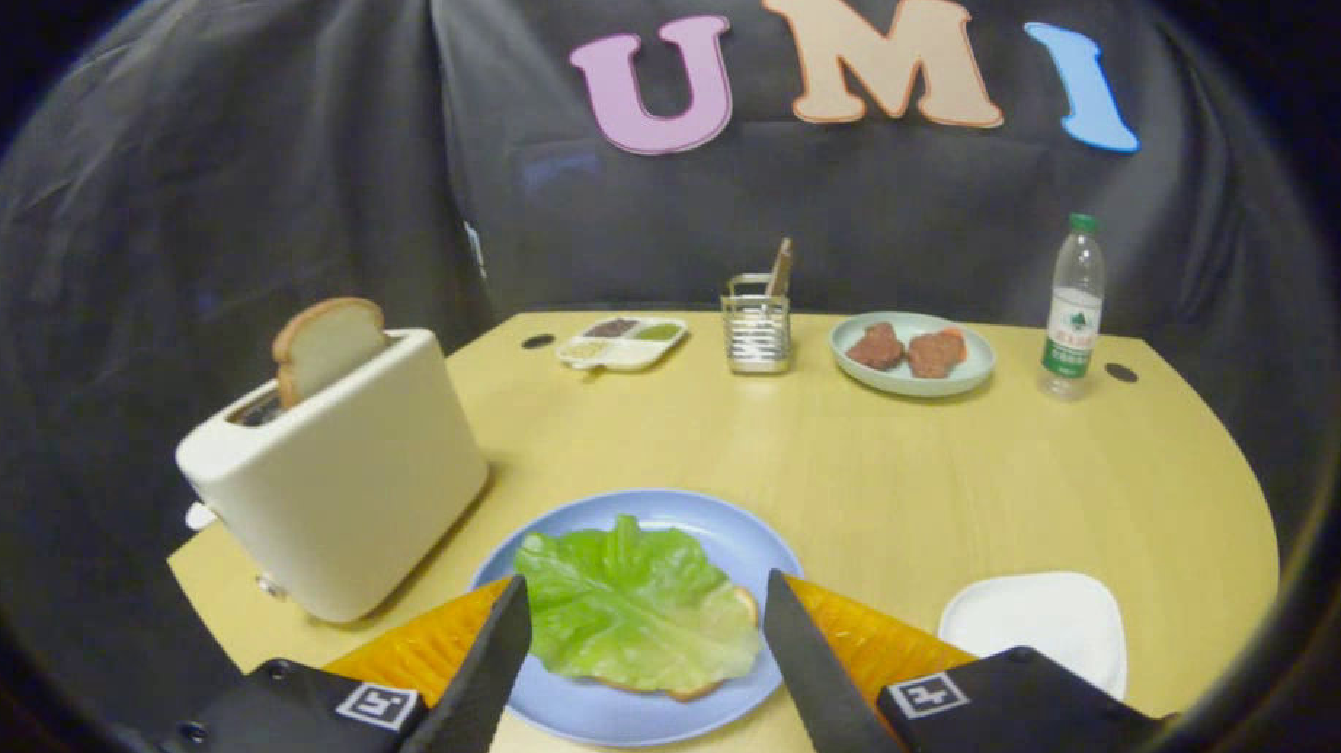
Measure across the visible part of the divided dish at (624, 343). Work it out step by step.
True size ≈ 17.5 cm
Opposite edges: (560, 344), (678, 344)
Apparent size = 678 - 560 = 118 px
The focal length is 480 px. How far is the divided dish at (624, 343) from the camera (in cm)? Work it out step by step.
Depth = focal length × true size / apparent size = 480 × 17.5 / 118 = 71.2 cm
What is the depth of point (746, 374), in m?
0.570
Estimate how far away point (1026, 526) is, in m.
0.271
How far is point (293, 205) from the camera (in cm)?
60.1
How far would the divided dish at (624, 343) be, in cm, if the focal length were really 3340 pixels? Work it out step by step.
Depth = focal length × true size / apparent size = 3340 × 17.5 / 118 = 495.3 cm
